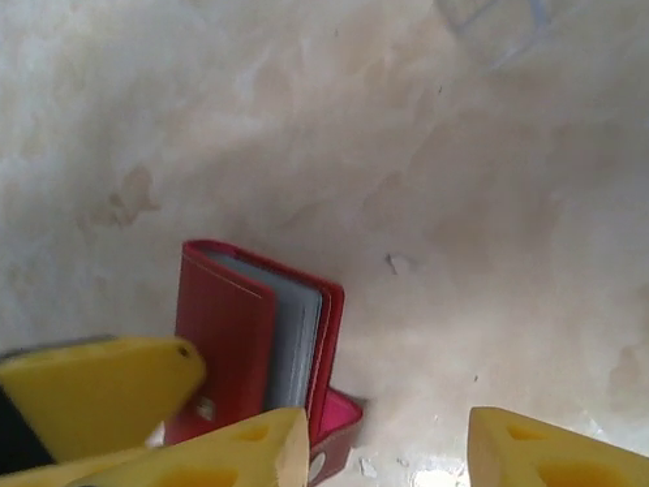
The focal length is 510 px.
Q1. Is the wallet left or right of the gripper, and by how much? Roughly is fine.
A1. For the wallet: 4 cm left.

